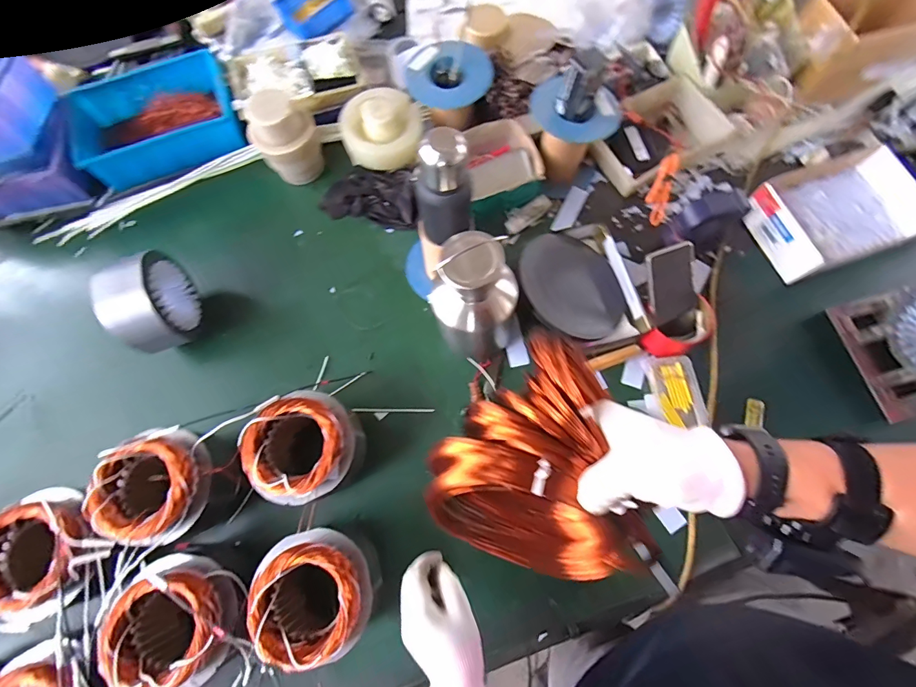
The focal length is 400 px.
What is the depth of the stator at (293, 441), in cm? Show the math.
Opposite edges: (236, 447), (365, 447)
Actual size ≈ 18.9 cm
Apparent size = 365 - 236 = 129 px
Distance from the camera = focal length × actual size / apparent size = 400 × 18.9 / 129 = 58.6 cm
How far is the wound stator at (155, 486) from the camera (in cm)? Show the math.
Opposite edges: (86, 487), (210, 486)
Actual size ≈ 17.0 cm
Apparent size = √((210 - 86)² + (487 - 486)²) = 124 px
Distance from the camera = focal length × actual size / apparent size = 400 × 17.0 / 124 = 54.8 cm
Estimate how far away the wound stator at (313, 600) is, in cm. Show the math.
Opposite edges: (314, 528), (314, 670)
Actual size ≈ 19.1 cm
Apparent size = 670 - 528 = 142 px
Distance from the camera = focal length × actual size / apparent size = 400 × 19.1 / 142 = 53.8 cm
